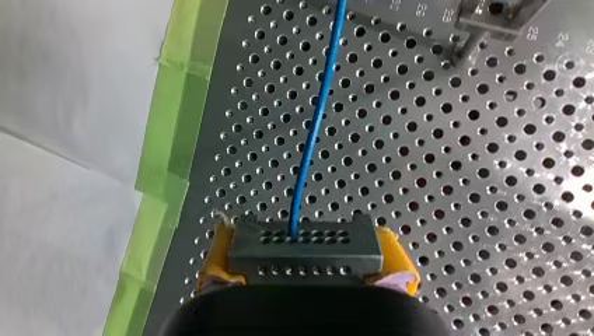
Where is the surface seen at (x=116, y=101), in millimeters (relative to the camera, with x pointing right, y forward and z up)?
(-168, 391, 72)

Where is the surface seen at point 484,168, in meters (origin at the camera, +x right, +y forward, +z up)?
(0.141, 0.322, 0.008)

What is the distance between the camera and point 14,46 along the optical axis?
0.418 metres

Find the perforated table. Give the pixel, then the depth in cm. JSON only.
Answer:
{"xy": [433, 174], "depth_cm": 32.9}

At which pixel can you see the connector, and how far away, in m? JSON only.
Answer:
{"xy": [306, 252], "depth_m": 0.109}

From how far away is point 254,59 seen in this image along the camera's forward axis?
35.7 cm

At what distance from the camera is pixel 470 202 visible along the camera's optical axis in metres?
0.324

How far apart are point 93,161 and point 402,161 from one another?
28.8 centimetres

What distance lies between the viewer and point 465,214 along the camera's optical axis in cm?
32.6

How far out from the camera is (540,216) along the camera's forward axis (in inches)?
12.35

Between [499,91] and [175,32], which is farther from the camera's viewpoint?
[175,32]

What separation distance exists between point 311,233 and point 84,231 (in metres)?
0.374

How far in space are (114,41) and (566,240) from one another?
1.344 feet

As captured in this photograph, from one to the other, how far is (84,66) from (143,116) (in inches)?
3.06

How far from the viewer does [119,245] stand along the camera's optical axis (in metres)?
0.408

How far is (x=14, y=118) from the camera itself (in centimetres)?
43.1

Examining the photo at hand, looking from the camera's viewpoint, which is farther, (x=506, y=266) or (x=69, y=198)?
(x=69, y=198)

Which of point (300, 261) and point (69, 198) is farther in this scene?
point (69, 198)

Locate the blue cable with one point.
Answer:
[313, 140]

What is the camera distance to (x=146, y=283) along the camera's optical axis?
404 mm
